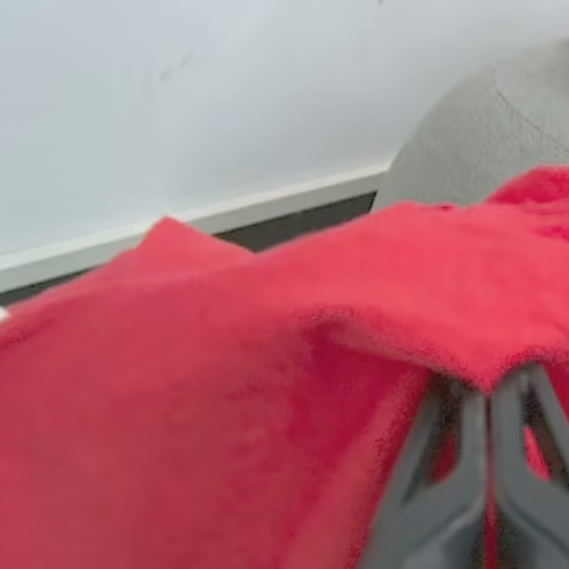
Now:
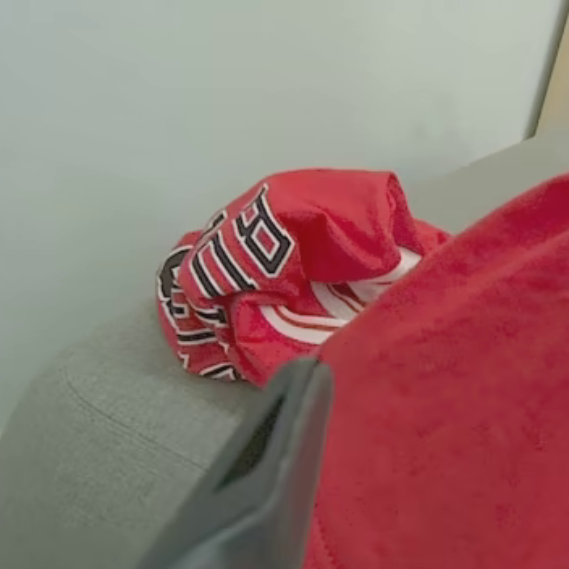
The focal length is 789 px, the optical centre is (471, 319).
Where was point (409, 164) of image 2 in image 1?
out of view
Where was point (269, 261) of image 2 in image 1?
out of view
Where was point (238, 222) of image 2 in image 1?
out of view
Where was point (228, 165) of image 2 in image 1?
out of view
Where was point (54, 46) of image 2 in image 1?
out of view
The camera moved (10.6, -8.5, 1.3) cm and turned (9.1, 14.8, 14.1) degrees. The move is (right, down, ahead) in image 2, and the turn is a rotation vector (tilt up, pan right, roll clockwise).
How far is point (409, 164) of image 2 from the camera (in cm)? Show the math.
Same point in image 1: out of view, so can't triangulate
Estimated depth ≈ 130.9 cm
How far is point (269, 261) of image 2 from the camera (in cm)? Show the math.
Same point in image 1: out of view, so can't triangulate
Estimated depth ≈ 43.7 cm
